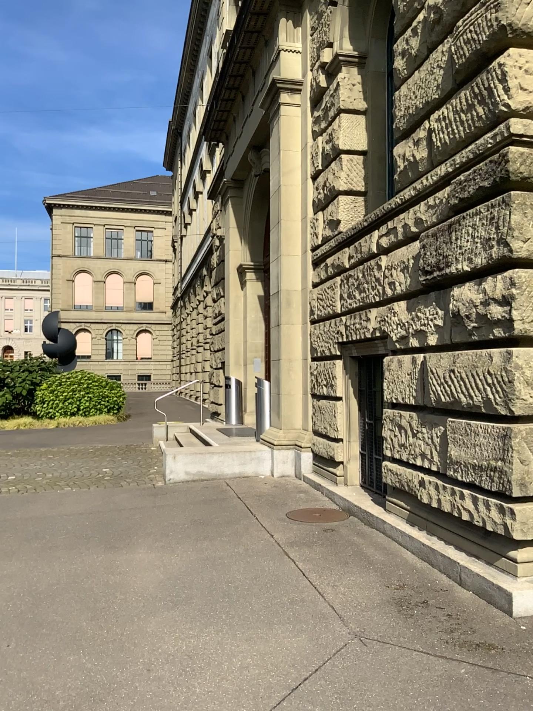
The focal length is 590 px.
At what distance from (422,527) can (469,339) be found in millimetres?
1652

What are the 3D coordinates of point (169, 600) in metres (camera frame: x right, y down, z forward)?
(-0.62, 1.62, 3.81)

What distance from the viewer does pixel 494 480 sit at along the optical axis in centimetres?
397

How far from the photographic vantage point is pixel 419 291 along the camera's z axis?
5.00 metres

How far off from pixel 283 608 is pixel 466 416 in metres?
1.83

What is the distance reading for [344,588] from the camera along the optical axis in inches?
158

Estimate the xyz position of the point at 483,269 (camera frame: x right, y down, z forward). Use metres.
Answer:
(1.53, -0.55, 4.16)

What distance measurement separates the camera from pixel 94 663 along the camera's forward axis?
3.05 meters

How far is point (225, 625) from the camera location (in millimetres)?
3508

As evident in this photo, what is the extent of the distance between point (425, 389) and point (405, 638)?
2066 millimetres

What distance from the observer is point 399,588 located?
157 inches

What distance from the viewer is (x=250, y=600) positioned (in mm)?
3840

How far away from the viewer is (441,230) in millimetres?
4680

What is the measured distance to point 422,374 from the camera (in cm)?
491

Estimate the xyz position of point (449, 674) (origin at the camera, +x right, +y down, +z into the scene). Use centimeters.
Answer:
(92, 164, 297)

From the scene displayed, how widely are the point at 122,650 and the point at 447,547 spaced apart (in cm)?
247
